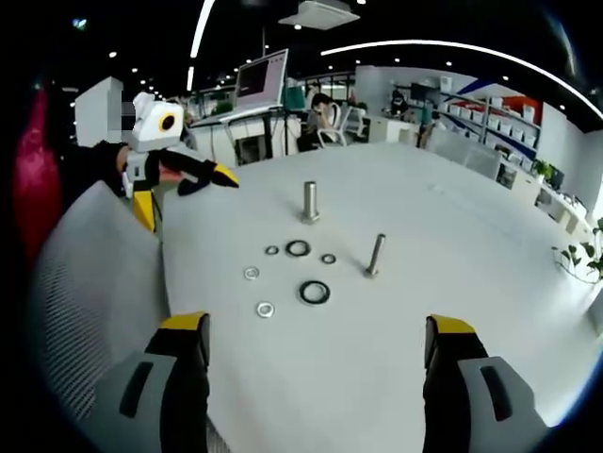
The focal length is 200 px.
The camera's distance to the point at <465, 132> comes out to 273.9 centimeters.
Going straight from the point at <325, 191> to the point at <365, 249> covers 19.7 centimeters.
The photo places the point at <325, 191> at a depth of 42.9 centimeters.
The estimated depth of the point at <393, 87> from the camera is 321.9 centimeters.
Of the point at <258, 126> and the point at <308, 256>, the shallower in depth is the point at <308, 256>.
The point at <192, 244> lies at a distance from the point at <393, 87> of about 470.2 centimeters.
